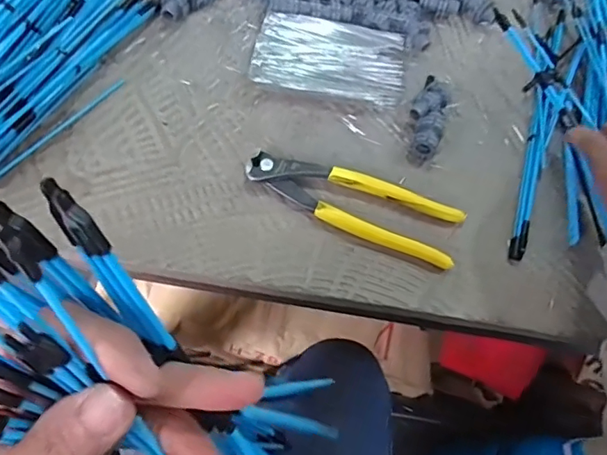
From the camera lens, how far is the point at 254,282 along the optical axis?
35.1 cm

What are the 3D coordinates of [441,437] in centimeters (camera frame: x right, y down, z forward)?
(25.7, 39.2, 94.7)

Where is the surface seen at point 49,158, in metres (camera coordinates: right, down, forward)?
(-0.193, -0.053, 0.377)

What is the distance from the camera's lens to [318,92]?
0.432m

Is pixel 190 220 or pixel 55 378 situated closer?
pixel 55 378

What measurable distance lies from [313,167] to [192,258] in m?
0.116

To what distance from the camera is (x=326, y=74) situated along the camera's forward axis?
436 millimetres

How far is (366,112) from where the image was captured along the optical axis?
429 millimetres

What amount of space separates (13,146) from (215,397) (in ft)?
0.975

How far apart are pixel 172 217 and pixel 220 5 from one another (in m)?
0.220

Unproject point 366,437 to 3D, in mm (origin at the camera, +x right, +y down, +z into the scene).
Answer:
(63, 212, 509)

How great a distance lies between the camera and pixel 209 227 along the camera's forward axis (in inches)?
14.45

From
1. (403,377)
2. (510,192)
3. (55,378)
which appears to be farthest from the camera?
(403,377)

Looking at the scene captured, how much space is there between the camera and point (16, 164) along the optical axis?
0.372m

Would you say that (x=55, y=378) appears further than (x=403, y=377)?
No

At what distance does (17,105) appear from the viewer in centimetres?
36.5

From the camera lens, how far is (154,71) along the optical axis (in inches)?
16.68

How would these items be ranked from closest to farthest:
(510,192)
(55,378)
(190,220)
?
(55,378)
(190,220)
(510,192)

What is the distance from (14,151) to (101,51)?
0.111 metres

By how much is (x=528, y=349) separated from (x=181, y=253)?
1.775 feet

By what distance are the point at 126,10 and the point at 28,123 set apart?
5.33 inches

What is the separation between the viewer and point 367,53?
44.4 centimetres
